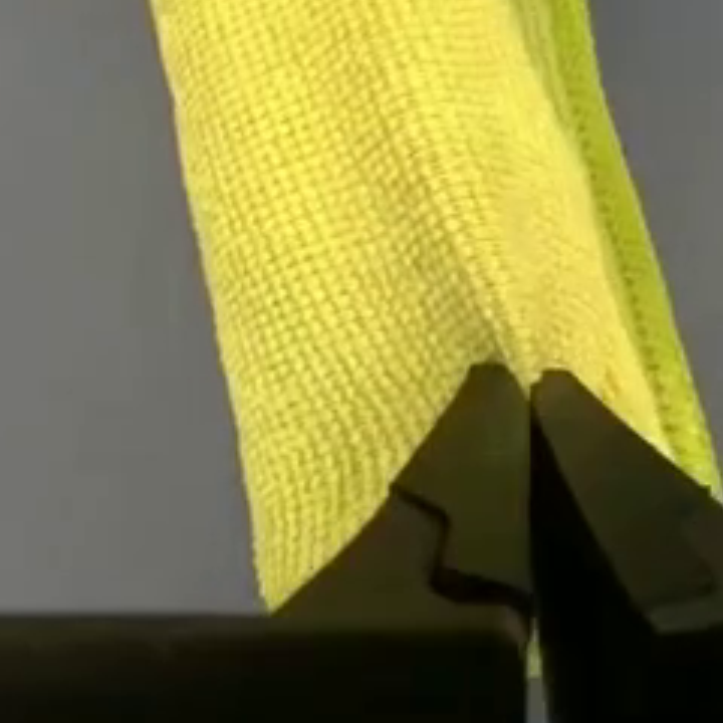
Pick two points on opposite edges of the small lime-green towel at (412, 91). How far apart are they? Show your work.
Physical size ≈ 6.1 cm
Endpoints: (181, 153), (589, 45)
Size in pixels = √((589 - 181)² + (153 - 45)²) = 422 px
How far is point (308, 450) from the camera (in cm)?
11.9
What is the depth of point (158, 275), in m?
0.146
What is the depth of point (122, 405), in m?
0.140
